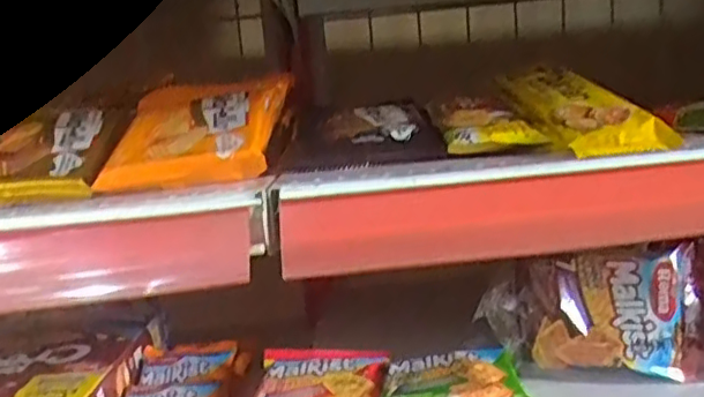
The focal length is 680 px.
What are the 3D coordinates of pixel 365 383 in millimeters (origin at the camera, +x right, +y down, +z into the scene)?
(8, 113, 416)

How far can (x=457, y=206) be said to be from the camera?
333mm

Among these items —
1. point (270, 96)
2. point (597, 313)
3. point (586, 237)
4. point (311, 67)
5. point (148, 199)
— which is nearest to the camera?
point (586, 237)

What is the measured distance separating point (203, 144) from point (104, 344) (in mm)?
201

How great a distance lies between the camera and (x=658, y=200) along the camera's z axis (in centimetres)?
32.7

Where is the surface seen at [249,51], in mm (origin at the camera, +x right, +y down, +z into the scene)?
(-106, -152, 705)

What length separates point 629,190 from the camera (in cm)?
32.8

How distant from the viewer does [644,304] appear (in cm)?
40.5

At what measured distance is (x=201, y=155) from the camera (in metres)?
0.401

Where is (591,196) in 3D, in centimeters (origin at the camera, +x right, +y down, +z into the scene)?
(11.6, -0.1, 33.0)

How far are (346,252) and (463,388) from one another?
0.394ft

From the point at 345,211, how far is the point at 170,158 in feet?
0.410

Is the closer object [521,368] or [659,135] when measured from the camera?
[659,135]

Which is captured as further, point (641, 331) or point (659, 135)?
point (641, 331)

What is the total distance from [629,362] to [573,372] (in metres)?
0.034

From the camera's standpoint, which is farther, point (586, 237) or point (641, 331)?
point (641, 331)

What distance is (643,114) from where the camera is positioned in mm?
372

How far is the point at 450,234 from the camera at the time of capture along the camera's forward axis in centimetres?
32.9

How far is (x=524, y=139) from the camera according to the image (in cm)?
40.0

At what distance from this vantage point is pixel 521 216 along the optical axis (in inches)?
12.88

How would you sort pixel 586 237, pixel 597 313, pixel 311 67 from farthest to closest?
1. pixel 311 67
2. pixel 597 313
3. pixel 586 237

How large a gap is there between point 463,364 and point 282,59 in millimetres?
377

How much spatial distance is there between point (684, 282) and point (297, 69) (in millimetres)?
404
